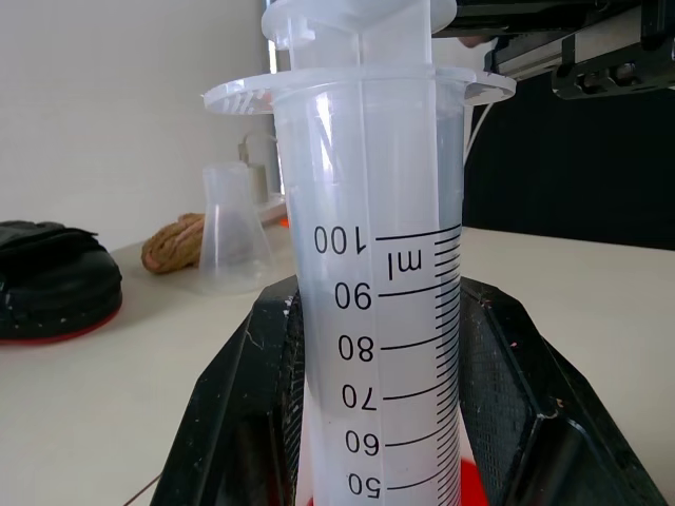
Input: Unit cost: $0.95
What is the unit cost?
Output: The unit cost is $0.95.
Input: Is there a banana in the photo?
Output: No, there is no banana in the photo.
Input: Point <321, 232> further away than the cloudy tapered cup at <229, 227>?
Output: No
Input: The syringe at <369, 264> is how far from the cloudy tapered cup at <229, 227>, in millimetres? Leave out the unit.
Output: 382
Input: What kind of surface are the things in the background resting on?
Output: They are resting on a pale, cream-coloured flat surface.
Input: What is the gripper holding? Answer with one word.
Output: Syringe
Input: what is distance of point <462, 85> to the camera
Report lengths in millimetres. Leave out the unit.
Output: 78
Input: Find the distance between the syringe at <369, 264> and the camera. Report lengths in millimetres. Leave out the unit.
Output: 76
